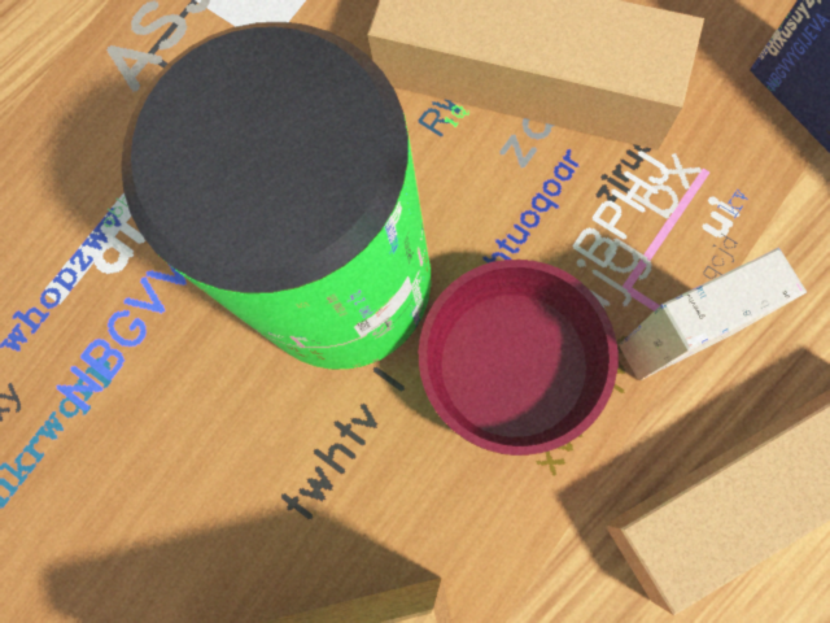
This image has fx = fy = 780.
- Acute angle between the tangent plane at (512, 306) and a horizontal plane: 0 degrees
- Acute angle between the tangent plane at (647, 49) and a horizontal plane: 0 degrees
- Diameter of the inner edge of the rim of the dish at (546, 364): 2.3 inches
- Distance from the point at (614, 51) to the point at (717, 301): 4.0 inches
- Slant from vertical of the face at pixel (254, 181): 90 degrees
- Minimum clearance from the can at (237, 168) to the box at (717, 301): 2.7 inches
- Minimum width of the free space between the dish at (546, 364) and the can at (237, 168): 0.2 inches
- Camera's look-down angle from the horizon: 77 degrees
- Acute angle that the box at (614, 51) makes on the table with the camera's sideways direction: 16 degrees
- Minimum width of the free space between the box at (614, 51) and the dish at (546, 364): 2.5 inches
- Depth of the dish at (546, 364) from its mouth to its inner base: 0.8 inches
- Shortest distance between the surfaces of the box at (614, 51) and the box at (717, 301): 2.4 inches
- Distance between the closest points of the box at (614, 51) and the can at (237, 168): 1.9 inches
